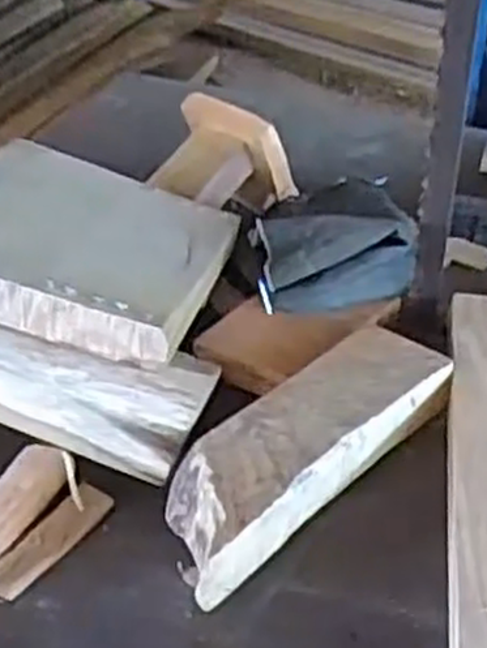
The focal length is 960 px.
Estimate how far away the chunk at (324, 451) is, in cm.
45.4
